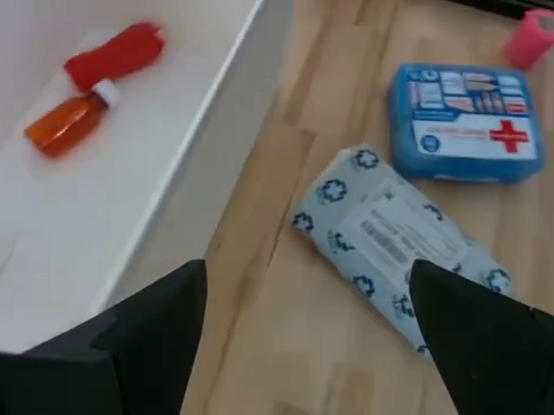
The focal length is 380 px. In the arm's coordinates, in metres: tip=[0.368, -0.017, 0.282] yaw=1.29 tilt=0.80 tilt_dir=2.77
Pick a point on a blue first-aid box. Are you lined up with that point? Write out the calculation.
Blue first-aid box: at (465, 134)
Going straight down, the gripper lands at: (261, 356)
Error right in the image ≈ 0.231 m
Error up in the image ≈ 0.239 m
Image right, in the arm's axes = (cos(yaw), sin(yaw)) = (cos(1.29), sin(1.29)) = (0.277, 0.961)
Image up, in the arm's axes = (-sin(yaw), cos(yaw)) = (-0.961, 0.277)
Move = error right * image right + error up * image up = 0.231 * (0.277, 0.961) + 0.239 * (-0.961, 0.277) = (-0.166, 0.288) m
Target = tip + move = (0.368, -0.017) + (-0.166, 0.288) = (0.202, 0.271) m
Distance to move = sqrt((-0.166)^2 + 0.288^2) = 0.332 m
Lined up (within 0.02 m)? 0.332 >= 0.02, so no
